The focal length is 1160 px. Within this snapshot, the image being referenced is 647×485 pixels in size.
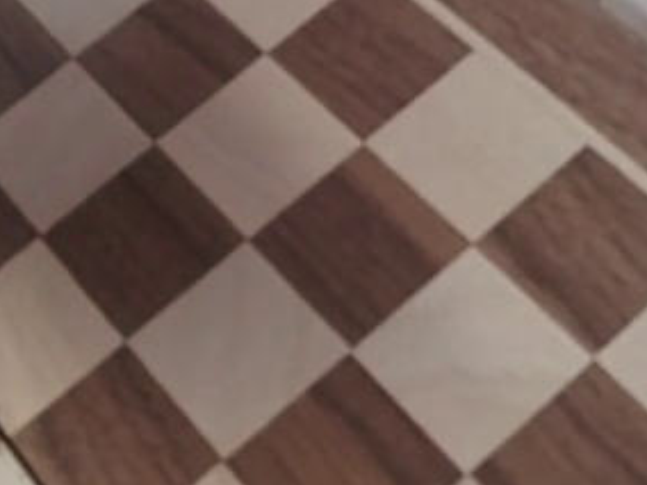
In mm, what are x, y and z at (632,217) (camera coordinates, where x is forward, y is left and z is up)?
(208, -56, 5)

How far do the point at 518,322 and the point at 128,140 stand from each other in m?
0.087

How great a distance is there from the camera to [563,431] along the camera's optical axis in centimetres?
19.4

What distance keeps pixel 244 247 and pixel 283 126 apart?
1.05 inches

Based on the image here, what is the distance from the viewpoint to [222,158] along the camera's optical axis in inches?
8.97

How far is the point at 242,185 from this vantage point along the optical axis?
8.84 inches

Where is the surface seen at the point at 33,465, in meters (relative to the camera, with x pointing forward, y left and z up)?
(0.206, 0.053, -0.041)

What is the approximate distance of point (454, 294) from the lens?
0.208 m

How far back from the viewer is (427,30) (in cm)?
23.3

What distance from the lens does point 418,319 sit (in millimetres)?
207

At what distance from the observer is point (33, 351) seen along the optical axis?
216mm

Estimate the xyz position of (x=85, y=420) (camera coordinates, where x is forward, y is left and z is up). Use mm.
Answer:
(209, 43, -32)

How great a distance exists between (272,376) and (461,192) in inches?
1.94

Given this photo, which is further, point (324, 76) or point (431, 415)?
point (324, 76)

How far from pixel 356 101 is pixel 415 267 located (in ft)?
0.125

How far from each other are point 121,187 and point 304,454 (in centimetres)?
6.7

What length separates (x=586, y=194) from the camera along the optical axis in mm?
212

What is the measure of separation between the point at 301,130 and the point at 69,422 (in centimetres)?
7.2

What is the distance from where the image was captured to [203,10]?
245mm

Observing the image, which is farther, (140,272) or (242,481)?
(140,272)

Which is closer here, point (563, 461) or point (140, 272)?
point (563, 461)
